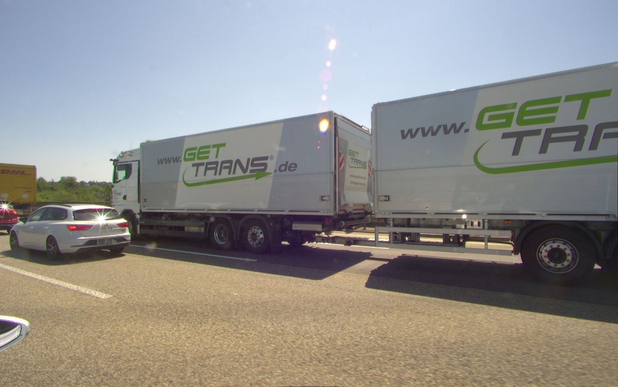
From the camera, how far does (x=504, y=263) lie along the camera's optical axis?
7659 mm

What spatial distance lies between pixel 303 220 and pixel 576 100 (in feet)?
20.9

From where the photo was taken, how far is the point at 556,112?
551 centimetres

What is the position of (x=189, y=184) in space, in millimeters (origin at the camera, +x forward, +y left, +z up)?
(10612, 4041, 489)

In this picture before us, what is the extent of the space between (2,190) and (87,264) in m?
21.8

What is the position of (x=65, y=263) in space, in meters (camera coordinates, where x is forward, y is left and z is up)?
(7.82, 6.04, -1.52)

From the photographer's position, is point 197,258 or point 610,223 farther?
point 197,258

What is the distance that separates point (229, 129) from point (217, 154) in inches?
35.5

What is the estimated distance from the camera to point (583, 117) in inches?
210

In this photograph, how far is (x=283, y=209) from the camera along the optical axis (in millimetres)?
8530

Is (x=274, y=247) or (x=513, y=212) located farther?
(x=274, y=247)

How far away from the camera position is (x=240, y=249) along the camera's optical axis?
10.1 m

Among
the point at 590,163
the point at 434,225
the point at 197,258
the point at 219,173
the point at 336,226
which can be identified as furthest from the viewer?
the point at 219,173

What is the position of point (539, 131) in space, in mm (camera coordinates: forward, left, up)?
(5645, -4121, 1165)

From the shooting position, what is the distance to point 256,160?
907 centimetres

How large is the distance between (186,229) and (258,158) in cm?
521

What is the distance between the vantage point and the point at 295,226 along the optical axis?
864 centimetres

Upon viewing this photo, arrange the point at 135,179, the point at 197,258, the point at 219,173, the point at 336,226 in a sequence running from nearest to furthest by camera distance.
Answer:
1. the point at 336,226
2. the point at 197,258
3. the point at 219,173
4. the point at 135,179

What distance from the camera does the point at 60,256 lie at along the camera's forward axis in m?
8.21

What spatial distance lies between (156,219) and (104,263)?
4017 mm

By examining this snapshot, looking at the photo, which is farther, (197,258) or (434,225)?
(197,258)

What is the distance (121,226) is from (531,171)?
9.86m

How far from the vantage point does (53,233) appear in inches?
324
